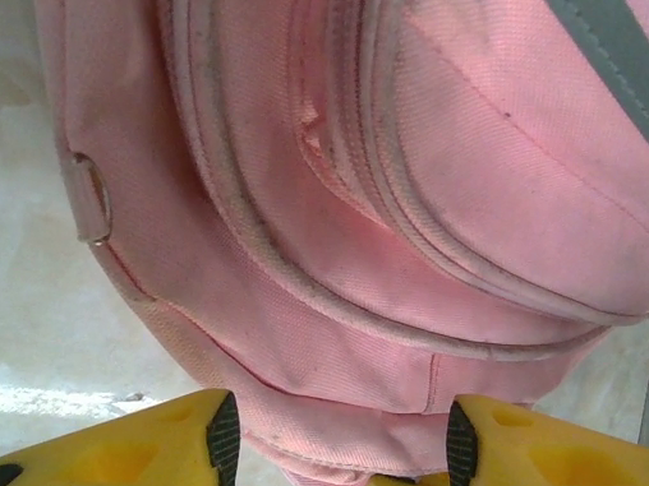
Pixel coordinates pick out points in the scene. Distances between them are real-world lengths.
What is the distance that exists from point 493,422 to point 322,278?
0.195 feet

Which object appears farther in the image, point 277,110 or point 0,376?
point 0,376

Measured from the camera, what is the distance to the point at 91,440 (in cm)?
7.3

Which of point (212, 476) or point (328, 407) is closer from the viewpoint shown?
point (212, 476)

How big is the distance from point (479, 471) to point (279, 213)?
0.071 m

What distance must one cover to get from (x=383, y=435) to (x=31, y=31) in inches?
6.19

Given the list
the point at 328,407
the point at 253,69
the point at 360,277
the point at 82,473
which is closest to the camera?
the point at 82,473

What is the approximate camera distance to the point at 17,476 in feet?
0.210

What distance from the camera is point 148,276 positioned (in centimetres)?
12.5

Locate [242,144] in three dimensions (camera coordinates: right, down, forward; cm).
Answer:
(-1.8, -2.2, 11.3)

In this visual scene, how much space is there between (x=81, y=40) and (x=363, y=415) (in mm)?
126

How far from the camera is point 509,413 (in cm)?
8.1

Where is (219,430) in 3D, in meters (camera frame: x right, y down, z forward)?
(-0.017, 0.031, 0.083)

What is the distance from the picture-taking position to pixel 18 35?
137 mm

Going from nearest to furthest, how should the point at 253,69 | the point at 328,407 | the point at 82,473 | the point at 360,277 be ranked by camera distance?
the point at 82,473
the point at 253,69
the point at 360,277
the point at 328,407

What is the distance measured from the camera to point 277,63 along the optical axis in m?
0.108

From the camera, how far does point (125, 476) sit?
0.246 ft

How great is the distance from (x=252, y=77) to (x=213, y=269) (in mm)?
49

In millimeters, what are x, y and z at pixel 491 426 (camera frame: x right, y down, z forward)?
(26, 28, 76)

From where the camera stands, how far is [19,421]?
0.164 m

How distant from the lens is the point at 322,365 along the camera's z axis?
0.145 m

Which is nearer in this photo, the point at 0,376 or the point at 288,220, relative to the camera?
the point at 288,220

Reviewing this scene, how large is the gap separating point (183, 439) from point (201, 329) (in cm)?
6.3
